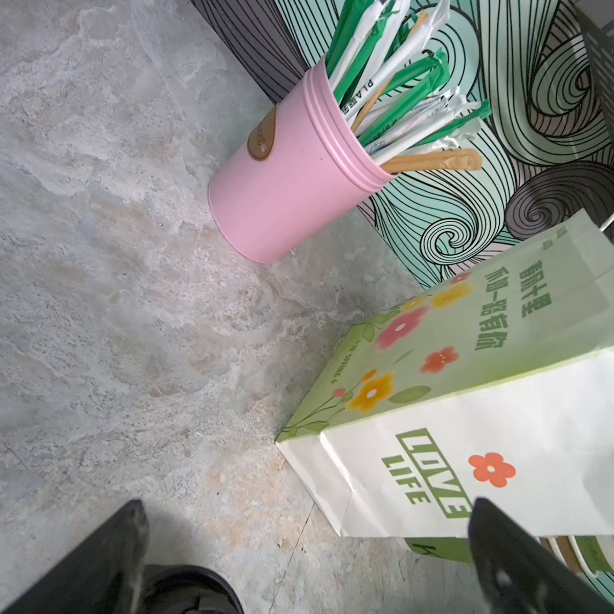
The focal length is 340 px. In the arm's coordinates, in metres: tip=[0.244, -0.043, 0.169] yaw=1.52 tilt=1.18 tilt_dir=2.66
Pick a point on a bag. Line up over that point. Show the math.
Bag: at (519, 389)
Where the gripper would land: (99, 519)
Offset right in the picture ≈ 0.129 m
Offset up in the picture ≈ 0.056 m
Picture right, in the arm's axes = (cos(yaw), sin(yaw)) = (cos(1.52), sin(1.52)) = (0.051, 0.999)
Picture up, in the arm's axes = (-sin(yaw), cos(yaw)) = (-0.999, 0.051)
Move = offset right × picture right + offset up × picture up = 0.129 × (0.051, 0.999) + 0.056 × (-0.999, 0.051) = (-0.049, 0.132) m
New position = tip + move = (0.244, -0.043) + (-0.049, 0.132) = (0.195, 0.089) m
Length of the move = √((-0.049)² + 0.132²) = 0.141 m
Lined up before moving (within 0.02 m)? 0.141 ≥ 0.02, so no
